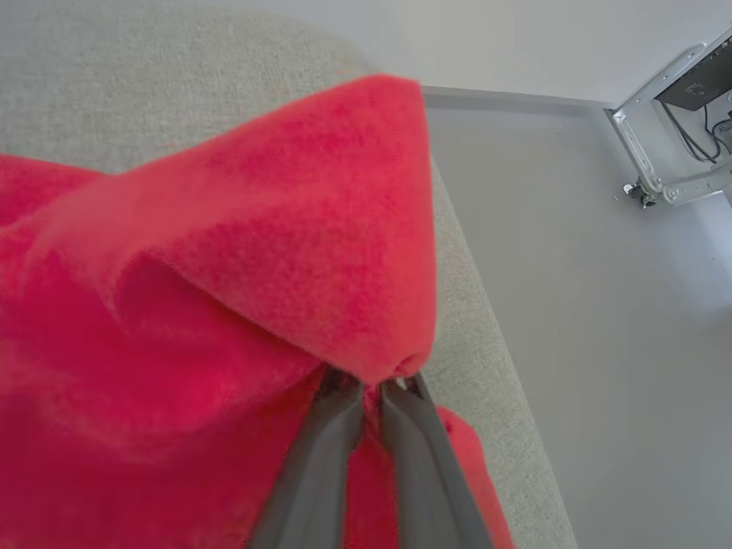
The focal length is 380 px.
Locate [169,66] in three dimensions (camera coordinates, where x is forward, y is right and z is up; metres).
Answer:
(0.214, -0.114, 0.120)

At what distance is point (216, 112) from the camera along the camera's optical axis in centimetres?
20.8

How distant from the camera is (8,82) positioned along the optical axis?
0.177m

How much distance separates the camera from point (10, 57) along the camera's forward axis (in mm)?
184

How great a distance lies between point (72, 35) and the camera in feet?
0.665

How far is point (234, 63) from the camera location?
0.717ft

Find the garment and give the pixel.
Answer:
[224, 268]

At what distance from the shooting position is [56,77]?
0.614 ft

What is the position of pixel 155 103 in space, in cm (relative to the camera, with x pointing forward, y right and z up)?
(20.0, -11.3, 9.2)

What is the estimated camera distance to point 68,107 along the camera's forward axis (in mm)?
181

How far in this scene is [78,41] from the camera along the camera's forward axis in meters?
0.202
